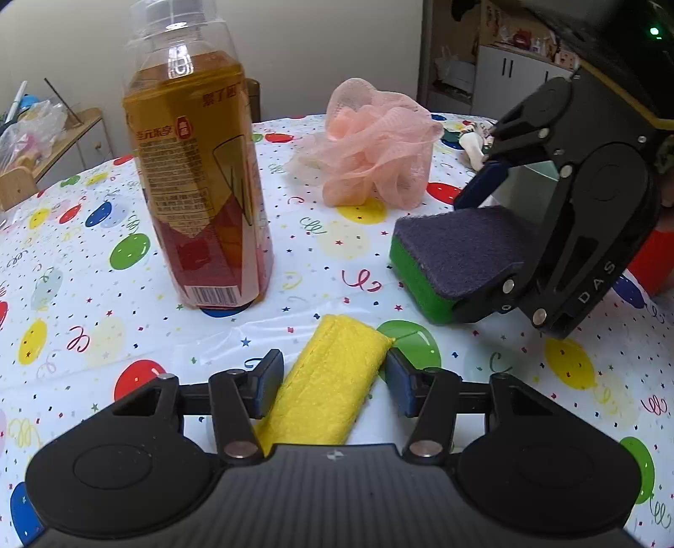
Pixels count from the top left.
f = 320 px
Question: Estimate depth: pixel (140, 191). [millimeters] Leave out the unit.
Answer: 312

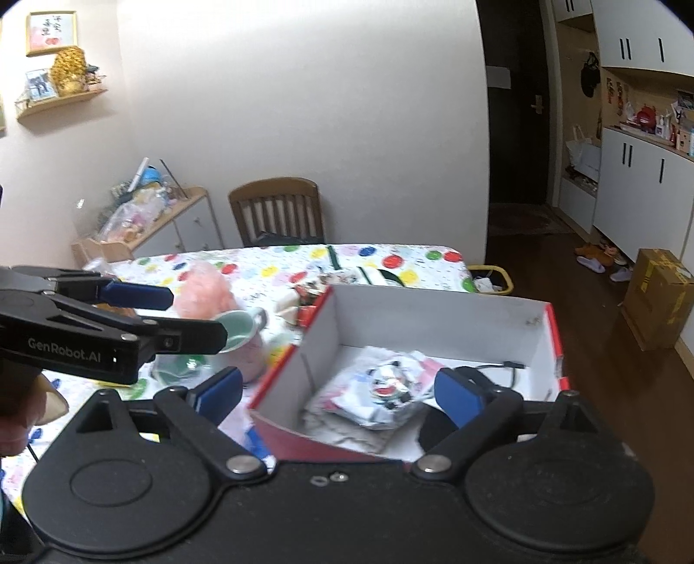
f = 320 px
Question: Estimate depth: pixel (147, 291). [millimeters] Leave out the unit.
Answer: 206

